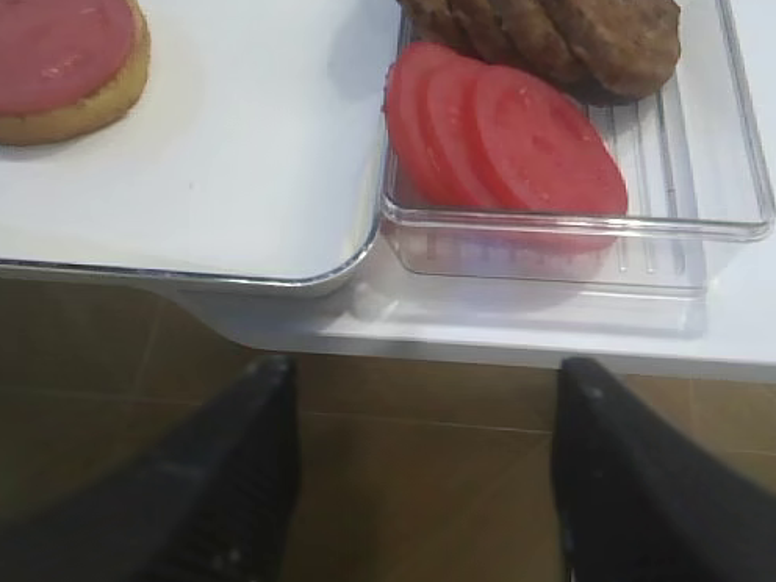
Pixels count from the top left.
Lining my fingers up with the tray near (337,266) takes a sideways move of 3 centimeters left.
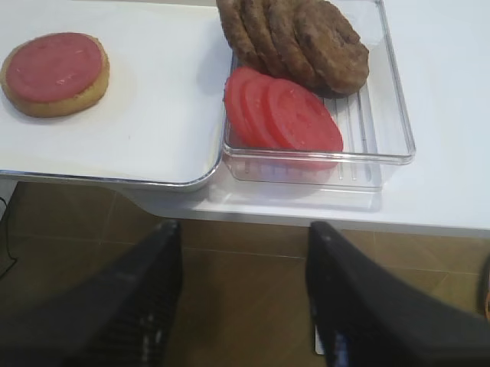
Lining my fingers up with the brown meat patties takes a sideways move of 5 centimeters right.
